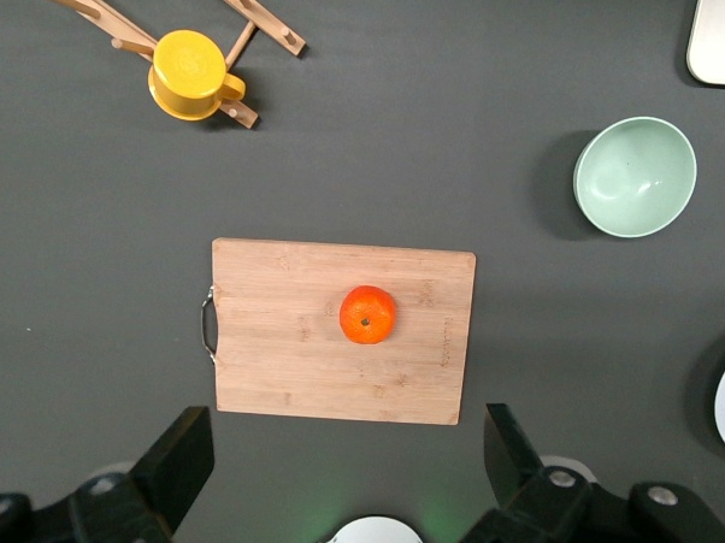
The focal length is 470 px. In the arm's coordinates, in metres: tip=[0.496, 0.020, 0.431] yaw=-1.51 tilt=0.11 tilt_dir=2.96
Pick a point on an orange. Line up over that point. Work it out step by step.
Orange: pixel (369, 308)
Where the gripper would land: (380, 242)
Gap right in the image: about -0.013 m
Gap up in the image: about -0.068 m
Image right, in the arm's axes = (cos(yaw), sin(yaw)) = (cos(-1.51), sin(-1.51)) = (0.061, -0.998)
Image up, in the arm's axes = (-sin(yaw), cos(yaw)) = (0.998, 0.061)
Move = gap right * image right + gap up * image up = -0.013 * (0.061, -0.998) + (-0.068) * (0.998, 0.061) = (-0.069, 0.009) m
New position = tip + move = (0.496, 0.020) + (-0.069, 0.009) = (0.427, 0.029) m
Length of the move = sqrt((-0.069)^2 + 0.009^2) = 0.070 m
Lined up already (within 0.02 m)? 0.070 >= 0.02, so no
